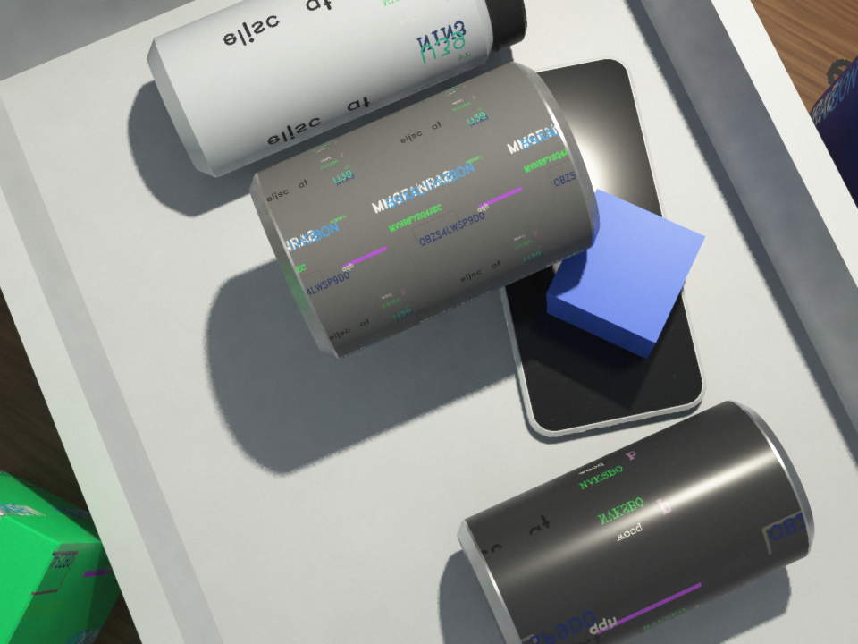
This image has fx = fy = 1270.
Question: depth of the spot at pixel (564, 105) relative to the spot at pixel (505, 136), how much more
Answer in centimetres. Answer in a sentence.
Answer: It's 11.1 centimetres farther away.

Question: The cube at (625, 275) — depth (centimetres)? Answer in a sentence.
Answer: That's 48.3 centimetres.

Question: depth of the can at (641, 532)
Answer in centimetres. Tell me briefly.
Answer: 45.8 centimetres.

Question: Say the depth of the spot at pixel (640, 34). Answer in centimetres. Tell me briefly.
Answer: 55.8 centimetres from the camera.

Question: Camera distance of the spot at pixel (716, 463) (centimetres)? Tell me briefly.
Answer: Estimated at 46.5 centimetres.

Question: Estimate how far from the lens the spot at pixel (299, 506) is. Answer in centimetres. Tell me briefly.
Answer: Estimated at 52.4 centimetres.

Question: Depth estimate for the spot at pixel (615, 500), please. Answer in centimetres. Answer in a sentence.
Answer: Its depth is about 46.4 centimetres.

